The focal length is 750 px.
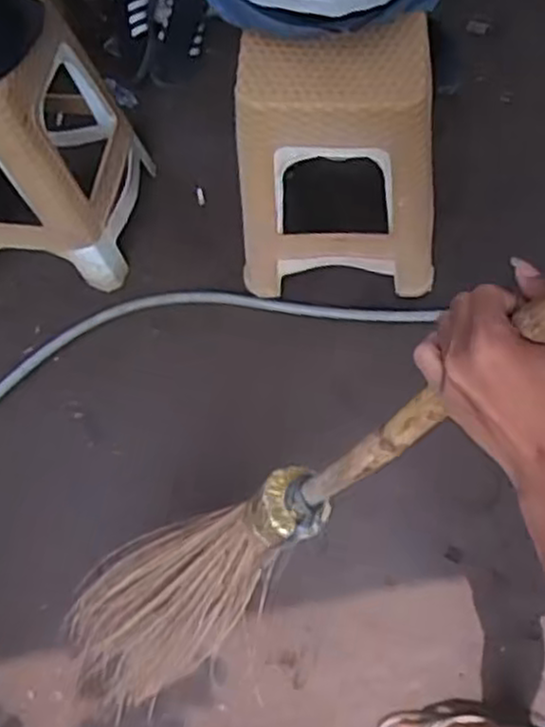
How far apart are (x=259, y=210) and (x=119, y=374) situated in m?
0.44

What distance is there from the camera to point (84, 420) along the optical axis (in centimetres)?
143.3

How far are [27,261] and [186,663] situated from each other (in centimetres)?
90.5

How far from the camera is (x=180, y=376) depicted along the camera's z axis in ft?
4.81

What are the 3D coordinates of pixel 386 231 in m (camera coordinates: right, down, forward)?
(0.196, -0.226, 1.268)

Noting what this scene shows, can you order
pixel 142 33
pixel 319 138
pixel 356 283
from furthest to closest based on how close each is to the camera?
pixel 142 33
pixel 356 283
pixel 319 138

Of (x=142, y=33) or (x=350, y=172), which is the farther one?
(x=142, y=33)

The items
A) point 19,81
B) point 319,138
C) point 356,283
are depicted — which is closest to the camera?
point 319,138

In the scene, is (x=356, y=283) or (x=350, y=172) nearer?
(x=350, y=172)

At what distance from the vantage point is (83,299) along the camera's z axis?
1.55 m

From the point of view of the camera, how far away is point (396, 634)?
1.21 m

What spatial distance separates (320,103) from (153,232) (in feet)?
1.83

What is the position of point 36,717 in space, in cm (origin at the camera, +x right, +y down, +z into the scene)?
(-36.6, 55.3, 124.1)

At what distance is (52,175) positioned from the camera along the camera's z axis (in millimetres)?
1276

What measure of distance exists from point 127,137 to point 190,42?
1.149 feet

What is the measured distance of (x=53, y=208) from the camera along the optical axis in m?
1.32

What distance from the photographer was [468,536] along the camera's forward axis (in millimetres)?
1248

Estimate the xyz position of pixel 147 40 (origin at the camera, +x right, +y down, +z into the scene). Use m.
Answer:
(-0.285, -0.749, 1.751)

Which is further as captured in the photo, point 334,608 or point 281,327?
point 281,327

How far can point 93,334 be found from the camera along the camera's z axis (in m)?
1.48

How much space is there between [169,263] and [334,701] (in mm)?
867

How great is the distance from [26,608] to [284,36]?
1.00 meters

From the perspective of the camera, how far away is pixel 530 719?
1.14m
